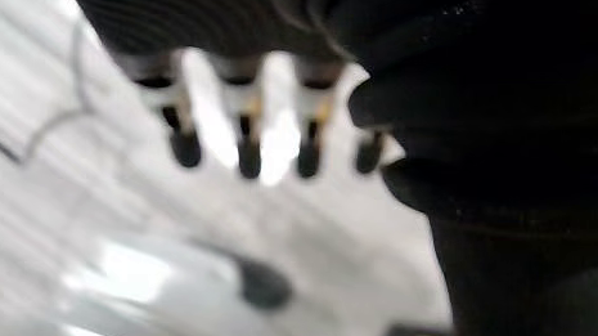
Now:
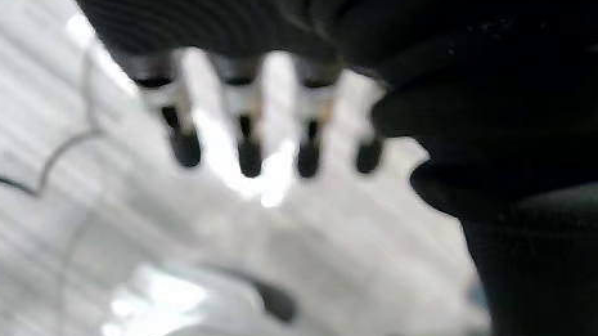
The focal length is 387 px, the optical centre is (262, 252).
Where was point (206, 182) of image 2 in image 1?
hidden
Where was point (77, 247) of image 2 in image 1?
[66, 223]
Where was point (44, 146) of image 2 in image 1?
[32, 119]
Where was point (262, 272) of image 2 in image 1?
[257, 254]
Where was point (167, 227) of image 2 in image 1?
[158, 202]
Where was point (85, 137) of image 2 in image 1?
[77, 113]
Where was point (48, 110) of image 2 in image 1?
[36, 83]
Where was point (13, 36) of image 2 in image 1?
[1, 8]
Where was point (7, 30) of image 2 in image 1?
out of view
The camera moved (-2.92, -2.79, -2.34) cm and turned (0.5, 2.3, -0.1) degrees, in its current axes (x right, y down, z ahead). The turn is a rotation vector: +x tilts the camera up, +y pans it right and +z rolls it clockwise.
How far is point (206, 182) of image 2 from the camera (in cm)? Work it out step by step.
Match in image 1: hidden, so can't triangulate
Depth by eye ≈ 56.2 cm
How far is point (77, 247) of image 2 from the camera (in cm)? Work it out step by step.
Match in image 1: (66, 223)
Lens distortion: small
Without the rotation = (66, 223) rotated by (-0.5, -2.3, 0.1) degrees = (46, 225)
Disparity in x = 46 - 77 = -31 px
Pixels from centre = 46 - 262 = -216 px
Depth = (focal length · move right - pixels from centre · move ahead) / disparity = (387 · (-2.92) - (-216) · (-2.34)) / (-31) = (-1130.04 - 505.44) / (-31) = -1635.48 / (-31) = 52.8 cm
